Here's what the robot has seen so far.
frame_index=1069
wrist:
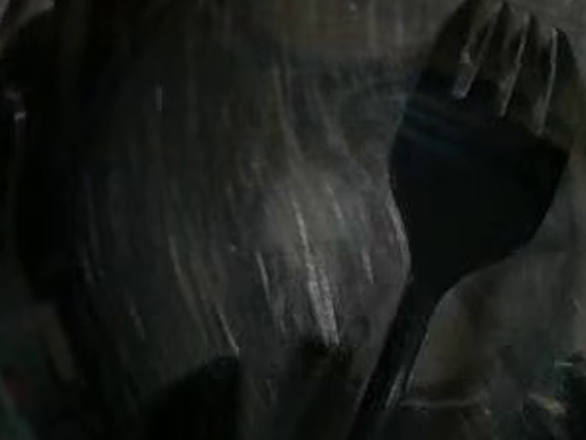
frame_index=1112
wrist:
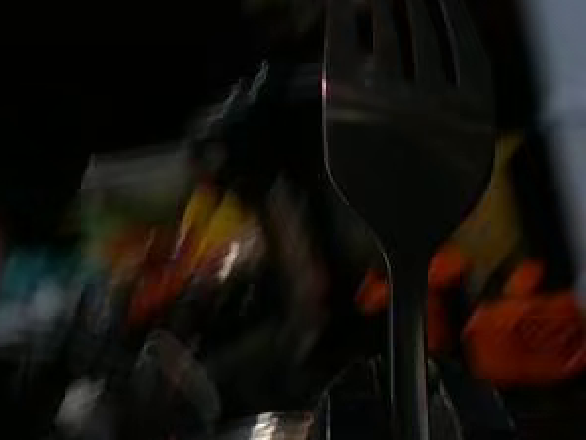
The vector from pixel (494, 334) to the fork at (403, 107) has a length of 624 mm.
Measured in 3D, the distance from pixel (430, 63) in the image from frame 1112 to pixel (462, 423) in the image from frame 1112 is 60 mm.
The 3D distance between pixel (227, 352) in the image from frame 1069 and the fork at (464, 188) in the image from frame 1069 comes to 42 mm.
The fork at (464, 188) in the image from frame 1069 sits 116 mm from the camera.
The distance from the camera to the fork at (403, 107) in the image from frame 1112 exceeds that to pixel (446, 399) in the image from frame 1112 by 29 mm.
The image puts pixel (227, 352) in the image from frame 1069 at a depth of 114 mm.
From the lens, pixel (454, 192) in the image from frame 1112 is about 116 mm away.
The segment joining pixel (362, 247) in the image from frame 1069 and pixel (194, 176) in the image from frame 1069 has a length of 27 mm.
